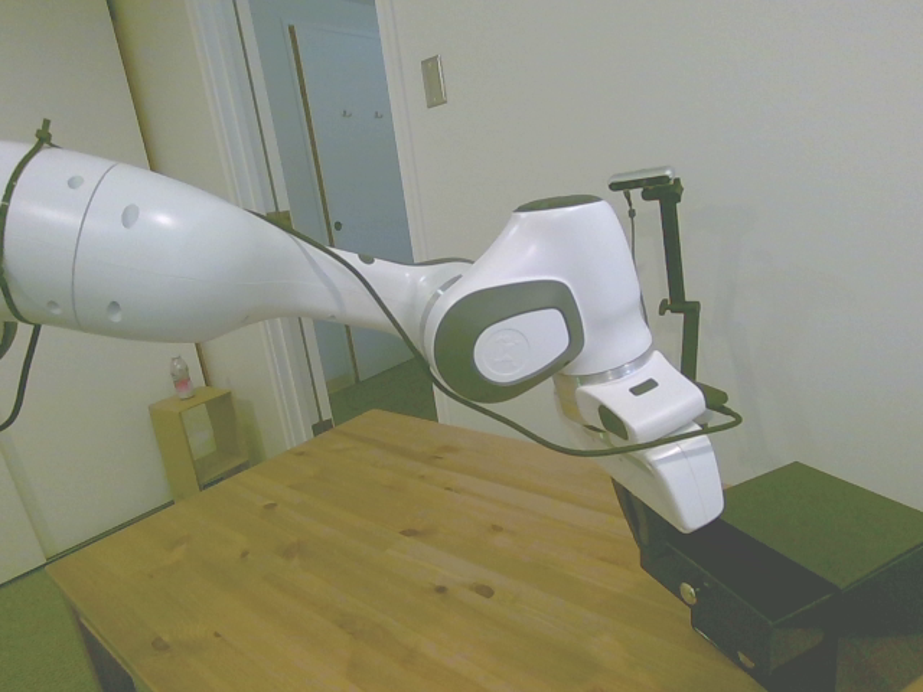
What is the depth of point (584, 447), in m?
0.547
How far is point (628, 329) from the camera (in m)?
0.427
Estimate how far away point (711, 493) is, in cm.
40.8
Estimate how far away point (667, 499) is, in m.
0.420
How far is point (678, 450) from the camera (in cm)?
40.2
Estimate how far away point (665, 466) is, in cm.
39.8
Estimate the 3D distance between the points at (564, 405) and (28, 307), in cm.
37.3
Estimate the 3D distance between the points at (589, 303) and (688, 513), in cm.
16.7
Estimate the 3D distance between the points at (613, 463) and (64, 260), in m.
0.423
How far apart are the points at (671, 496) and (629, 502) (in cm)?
11.7
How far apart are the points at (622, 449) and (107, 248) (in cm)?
39.0
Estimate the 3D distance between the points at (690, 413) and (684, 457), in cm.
3.2
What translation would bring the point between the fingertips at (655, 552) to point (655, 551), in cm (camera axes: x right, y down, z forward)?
-0.5, -0.6, -1.4
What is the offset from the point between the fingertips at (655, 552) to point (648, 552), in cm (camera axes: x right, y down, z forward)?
-1.1, -0.5, -1.4
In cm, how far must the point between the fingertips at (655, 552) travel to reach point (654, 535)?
3.5
